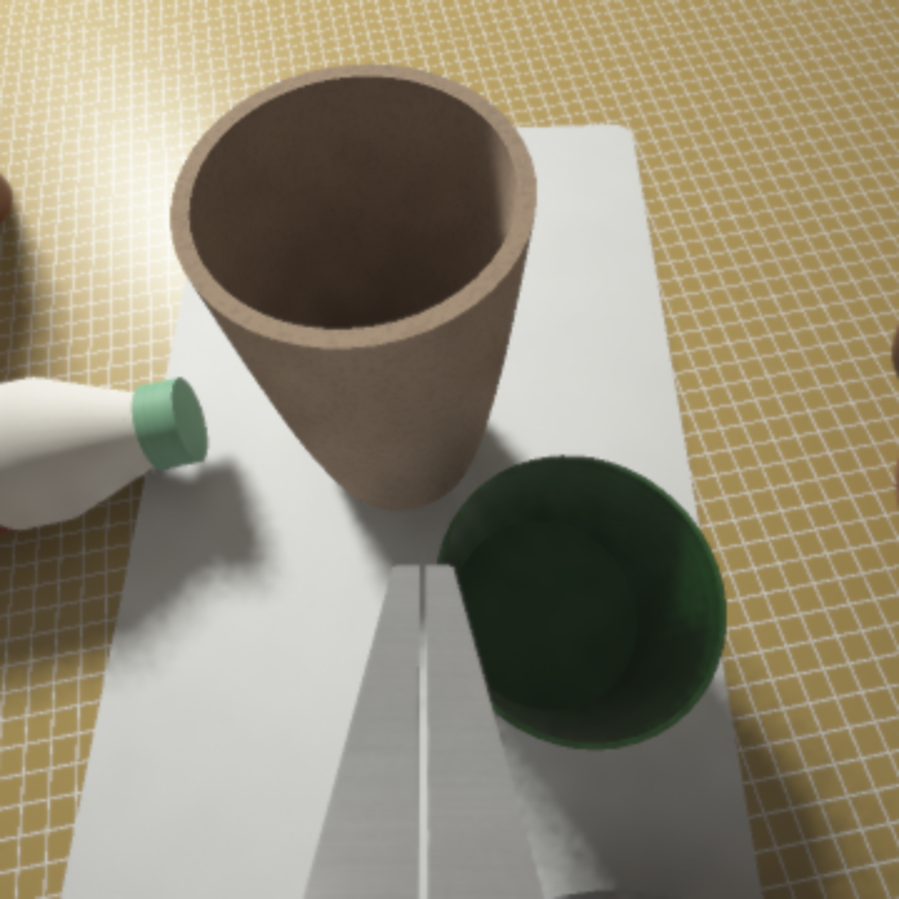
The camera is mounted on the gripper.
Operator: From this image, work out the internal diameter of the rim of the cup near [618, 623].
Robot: ~67mm
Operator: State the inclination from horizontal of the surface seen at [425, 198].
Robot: ~90°
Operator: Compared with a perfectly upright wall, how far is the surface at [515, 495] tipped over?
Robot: ~4°
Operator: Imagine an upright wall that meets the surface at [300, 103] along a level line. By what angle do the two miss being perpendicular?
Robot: ~89°
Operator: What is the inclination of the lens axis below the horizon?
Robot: ~69°
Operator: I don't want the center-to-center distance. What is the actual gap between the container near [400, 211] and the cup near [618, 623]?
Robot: ~13mm
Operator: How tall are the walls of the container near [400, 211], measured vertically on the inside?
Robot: ~113mm
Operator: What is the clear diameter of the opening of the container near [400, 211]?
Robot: ~62mm
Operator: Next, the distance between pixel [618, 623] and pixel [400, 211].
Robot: ~142mm
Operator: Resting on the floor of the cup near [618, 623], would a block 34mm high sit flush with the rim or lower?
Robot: yep
